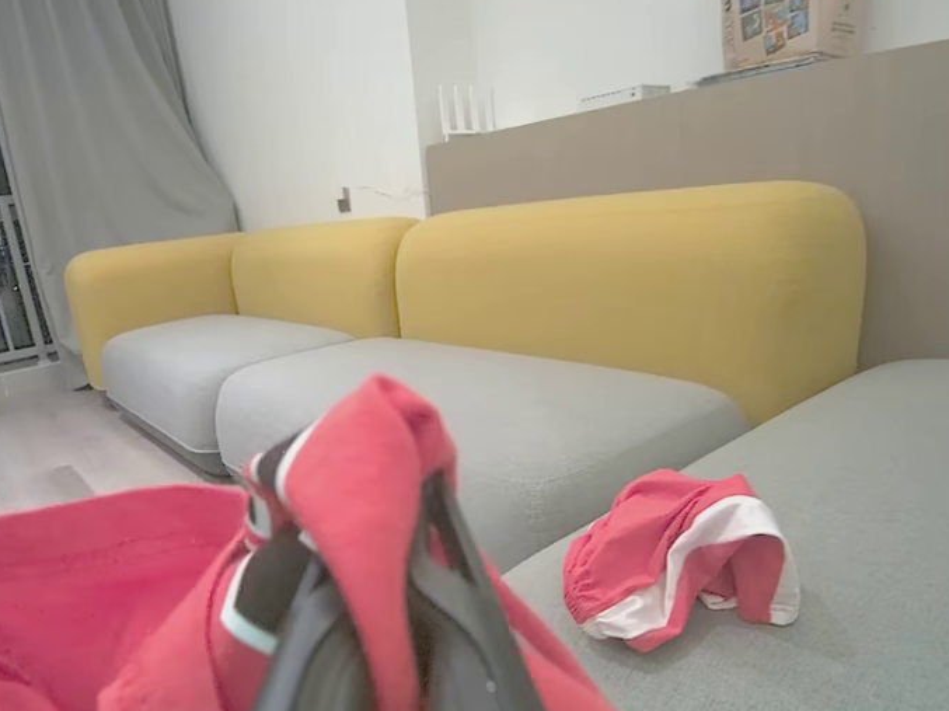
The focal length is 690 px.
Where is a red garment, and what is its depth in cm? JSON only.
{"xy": [683, 543], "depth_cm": 53.0}
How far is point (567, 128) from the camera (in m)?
1.763
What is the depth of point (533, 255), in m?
1.592
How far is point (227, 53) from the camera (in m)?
3.267
